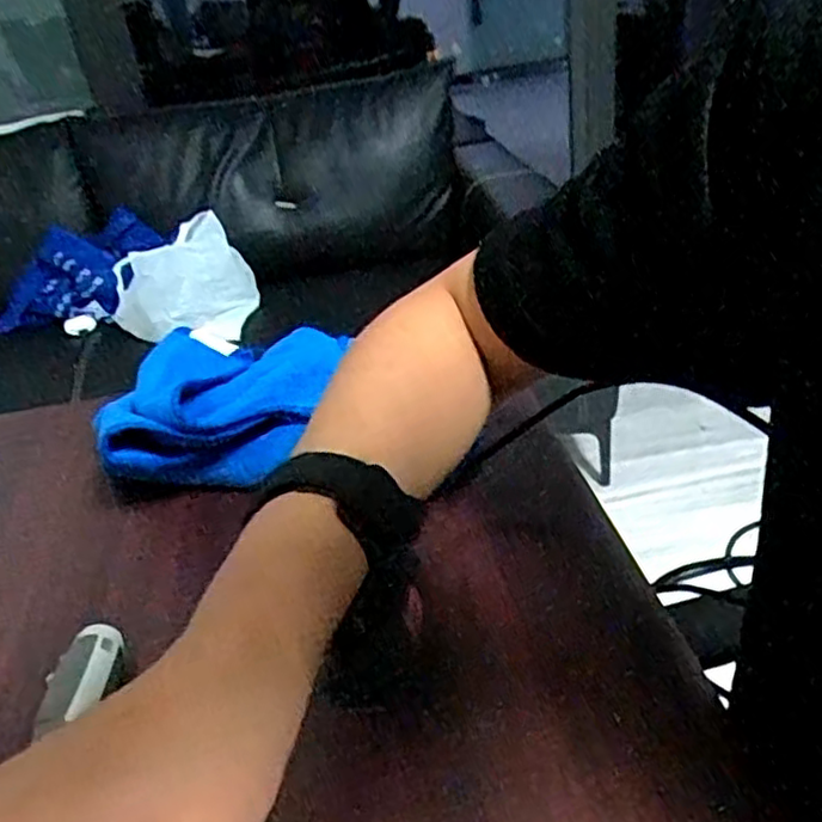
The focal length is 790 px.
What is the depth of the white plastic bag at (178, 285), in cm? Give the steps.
Opposite edges: (116, 276), (255, 276)
Actual size ≈ 29.5 cm
Size in the image = 255 - 116 = 139 px
Distance = focal length · actual size / size in the image = 790 · 29.5 / 139 = 167.7 cm
